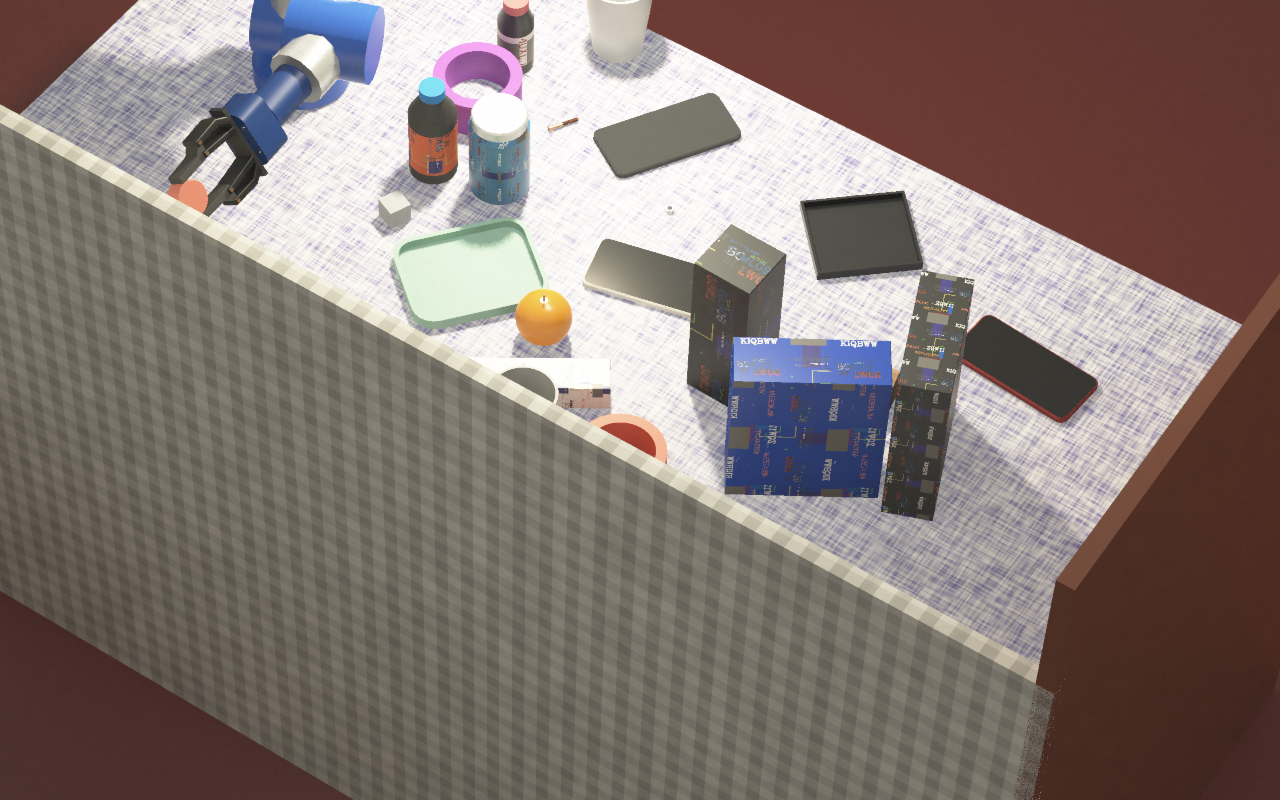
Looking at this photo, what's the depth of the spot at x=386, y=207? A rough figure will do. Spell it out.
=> four hundred thirty-six centimetres
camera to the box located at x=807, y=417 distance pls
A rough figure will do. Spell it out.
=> four hundred five centimetres
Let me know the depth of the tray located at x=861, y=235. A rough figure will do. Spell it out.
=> four hundred thirty-nine centimetres
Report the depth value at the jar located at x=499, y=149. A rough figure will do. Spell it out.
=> four hundred thirty-two centimetres
